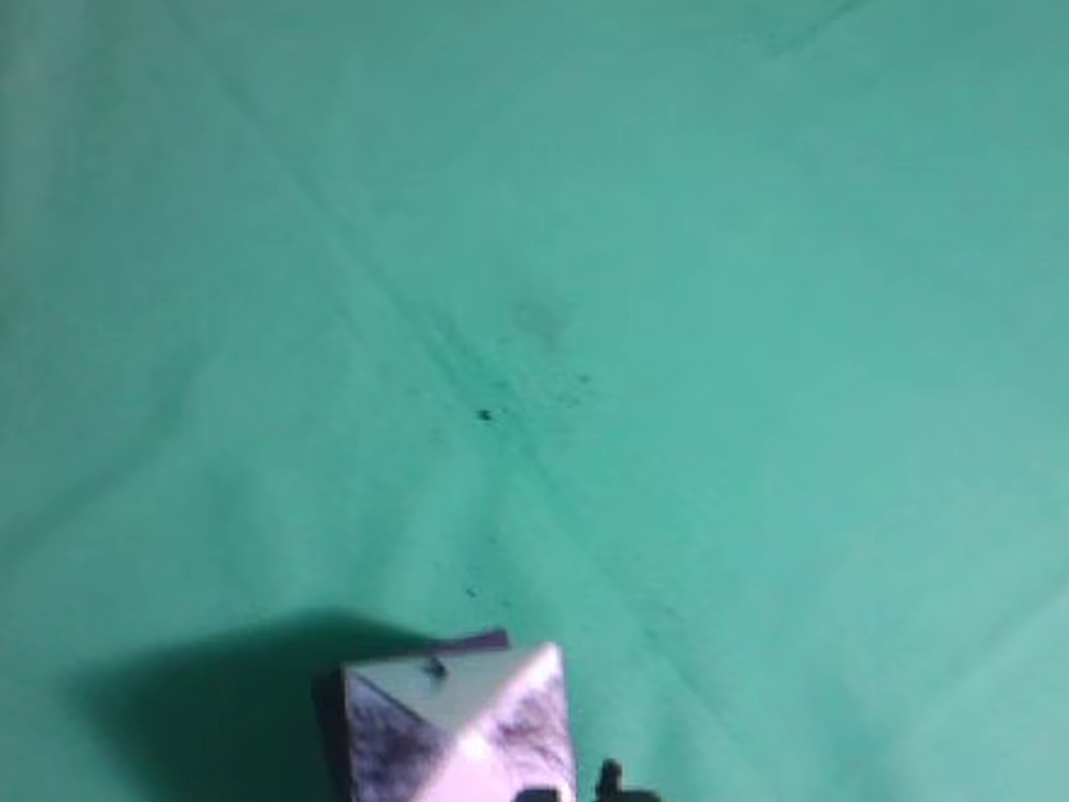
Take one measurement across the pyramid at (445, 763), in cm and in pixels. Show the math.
Physical span ≈ 6.1 cm
Edge pixels: (351, 774), (571, 750)
Span in the image = sqrt((571 - 351)^2 + (774 - 750)^2) = 221 px
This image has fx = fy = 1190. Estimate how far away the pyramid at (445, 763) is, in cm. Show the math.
Depth = focal length * physical span / span in the image = 1190 * 6.1 / 221 = 32.8 cm
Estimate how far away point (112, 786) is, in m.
0.384
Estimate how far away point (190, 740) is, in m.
0.389
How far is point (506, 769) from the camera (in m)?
0.328
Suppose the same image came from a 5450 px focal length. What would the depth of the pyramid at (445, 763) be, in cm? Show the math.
Depth = focal length * physical span / span in the image = 5450 * 6.1 / 221 = 150.4 cm
